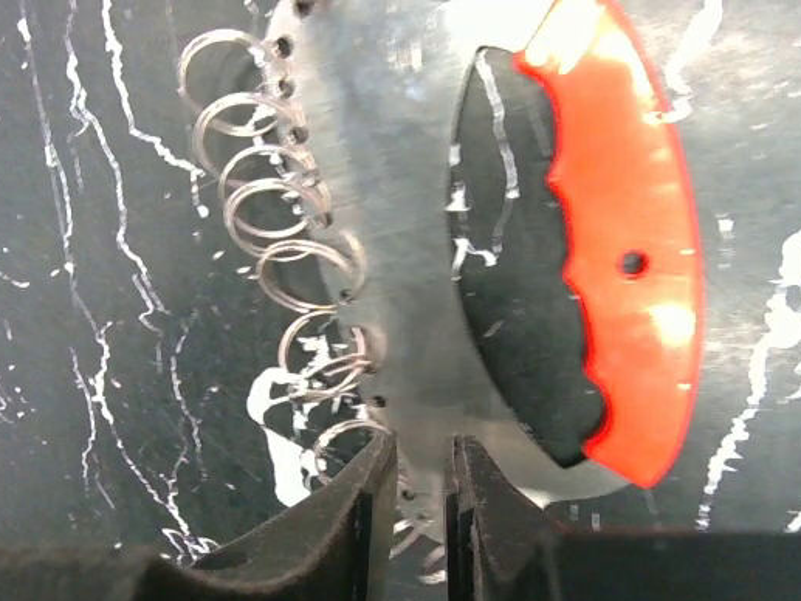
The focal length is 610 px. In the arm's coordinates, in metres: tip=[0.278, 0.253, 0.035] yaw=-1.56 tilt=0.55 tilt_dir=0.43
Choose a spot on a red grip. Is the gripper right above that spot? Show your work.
Red grip: at (617, 177)
Spot straight below the gripper: (437, 413)
Error right in the picture ≈ 0.041 m
Error up in the picture ≈ 0.064 m
Picture right, in the arm's axes = (cos(yaw), sin(yaw)) = (cos(-1.56), sin(-1.56)) = (0.011, -1.000)
Picture up, in the arm's axes = (-sin(yaw), cos(yaw)) = (1.000, 0.011)
Move = error right * picture right + error up * picture up = 0.041 * (0.011, -1.000) + 0.064 * (1.000, 0.011) = (0.064, -0.040) m
New position = tip + move = (0.278, 0.253) + (0.064, -0.040) = (0.342, 0.213) m
Distance to move = sqrt(0.064^2 + (-0.040)^2) = 0.075 m
Lined up (within 0.02 m)? 0.075 >= 0.02, so no
